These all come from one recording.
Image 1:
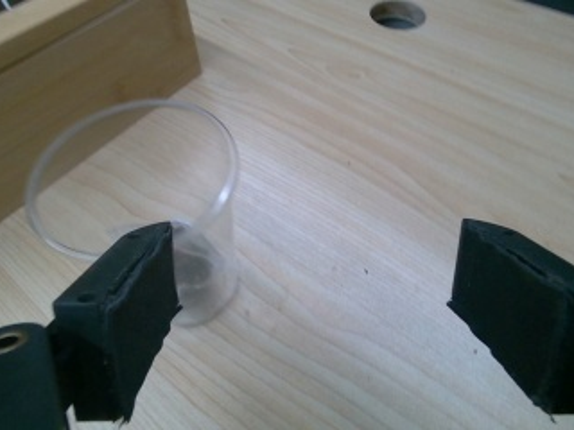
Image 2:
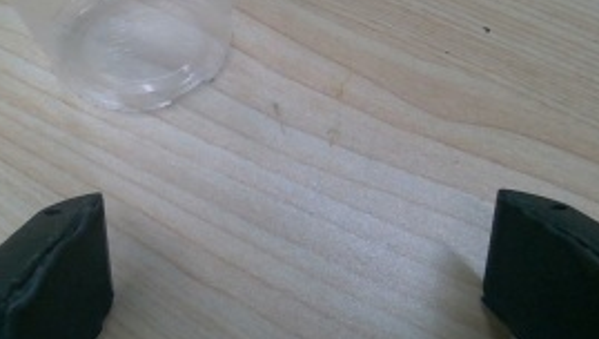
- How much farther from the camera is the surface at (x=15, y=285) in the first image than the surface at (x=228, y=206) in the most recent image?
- 9.9cm
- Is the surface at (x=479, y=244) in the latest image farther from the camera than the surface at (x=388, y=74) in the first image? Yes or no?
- no
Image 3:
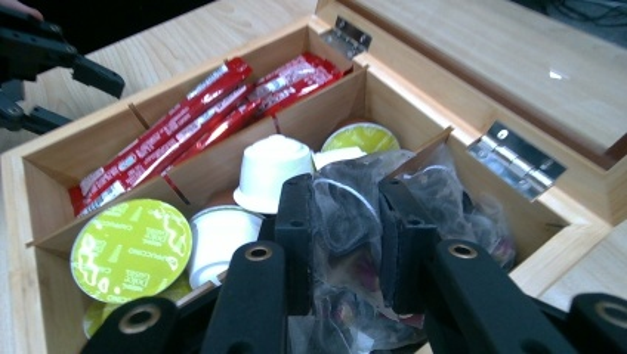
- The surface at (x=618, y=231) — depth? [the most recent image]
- 20.5cm
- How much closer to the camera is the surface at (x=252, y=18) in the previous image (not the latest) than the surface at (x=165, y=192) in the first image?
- 10.0cm
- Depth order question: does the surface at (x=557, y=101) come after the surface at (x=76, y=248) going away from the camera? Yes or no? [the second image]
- yes
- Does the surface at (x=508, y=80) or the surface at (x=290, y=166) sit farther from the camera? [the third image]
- the surface at (x=508, y=80)
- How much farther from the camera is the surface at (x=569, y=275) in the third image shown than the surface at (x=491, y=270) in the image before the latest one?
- 10.0cm
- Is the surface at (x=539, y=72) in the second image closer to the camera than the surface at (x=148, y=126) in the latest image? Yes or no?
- yes
